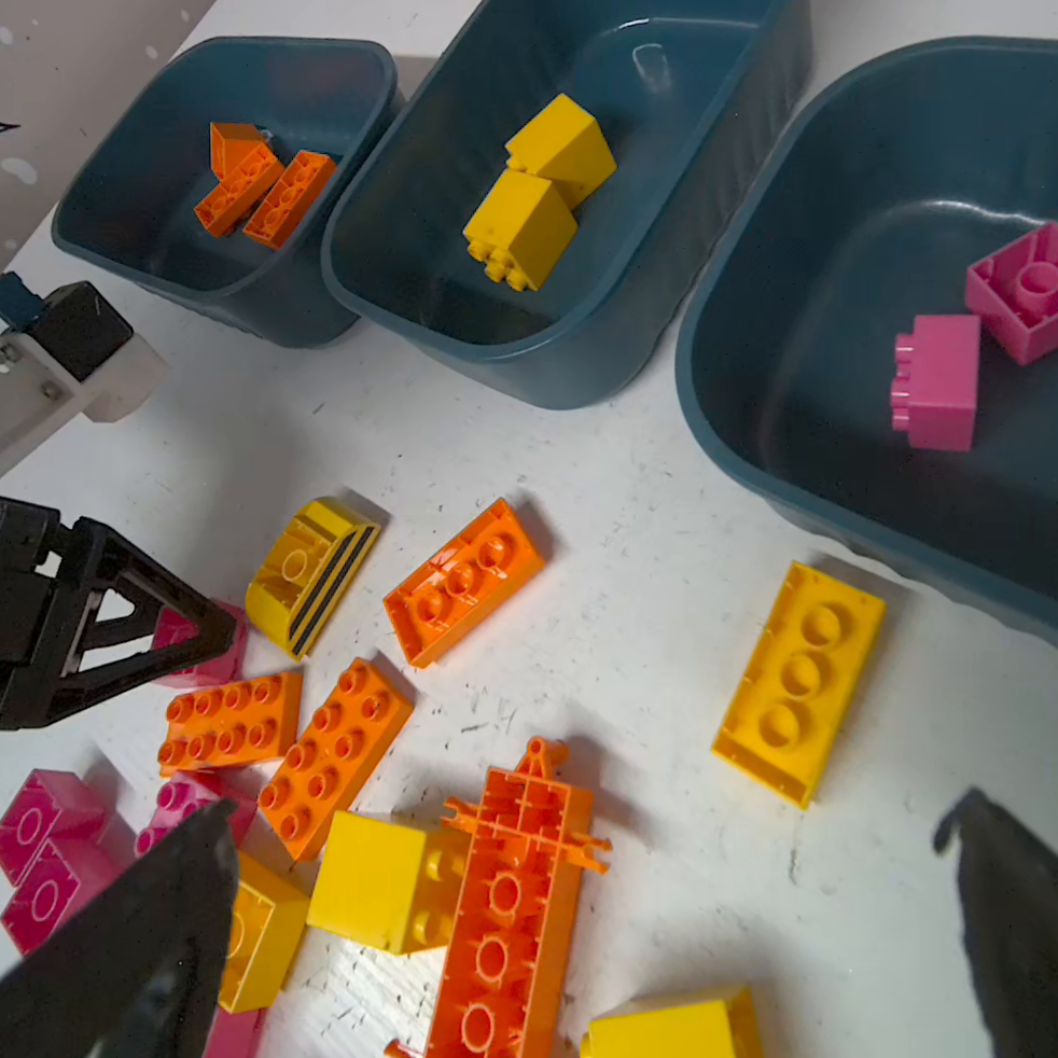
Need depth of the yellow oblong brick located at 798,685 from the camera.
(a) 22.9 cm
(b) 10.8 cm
a
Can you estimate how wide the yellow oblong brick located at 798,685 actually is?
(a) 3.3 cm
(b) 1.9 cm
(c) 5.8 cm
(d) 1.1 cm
a
